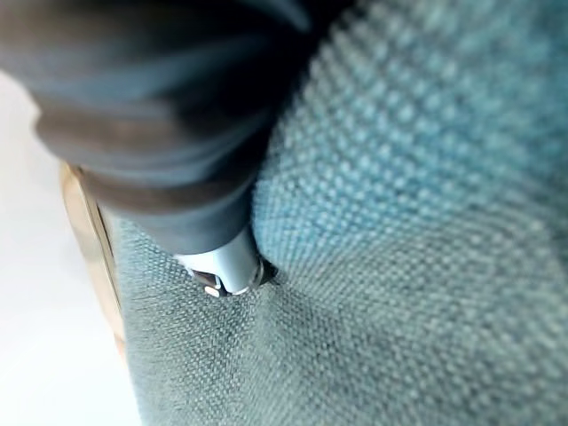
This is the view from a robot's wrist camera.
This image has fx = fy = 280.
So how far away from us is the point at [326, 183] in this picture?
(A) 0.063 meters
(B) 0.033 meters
A
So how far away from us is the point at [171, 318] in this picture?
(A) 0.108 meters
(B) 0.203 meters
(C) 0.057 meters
A
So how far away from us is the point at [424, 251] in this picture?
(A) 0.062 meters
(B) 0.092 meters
A
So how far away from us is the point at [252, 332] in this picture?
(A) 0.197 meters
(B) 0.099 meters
B
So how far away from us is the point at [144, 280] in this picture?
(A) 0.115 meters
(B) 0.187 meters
A
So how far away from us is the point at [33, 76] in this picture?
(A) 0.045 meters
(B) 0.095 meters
A
